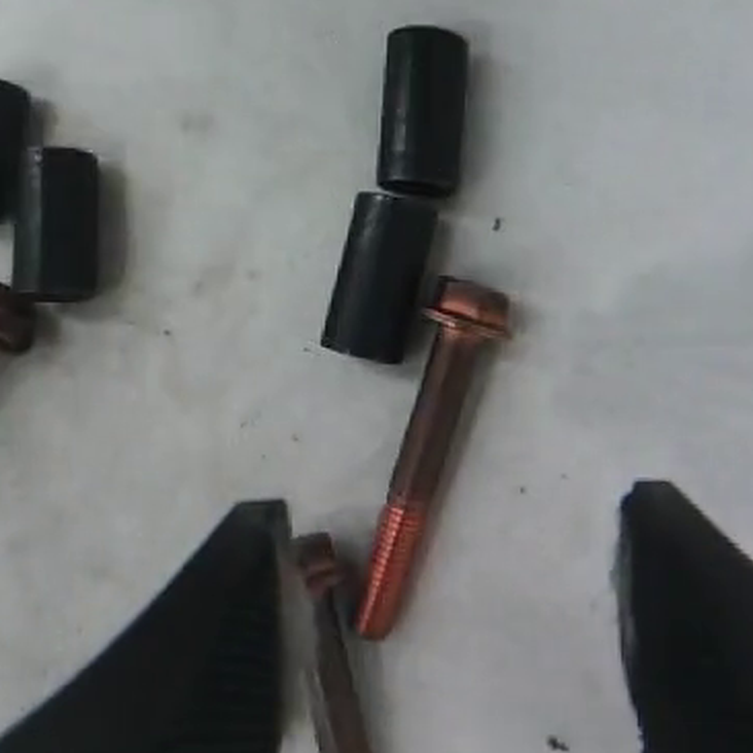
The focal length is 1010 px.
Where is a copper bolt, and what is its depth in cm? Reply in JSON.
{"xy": [472, 315], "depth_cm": 20.7}
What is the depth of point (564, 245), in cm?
21.8
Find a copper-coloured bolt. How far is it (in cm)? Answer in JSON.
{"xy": [336, 706], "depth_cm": 20.4}
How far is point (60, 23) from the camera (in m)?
0.255
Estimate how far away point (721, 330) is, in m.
0.208
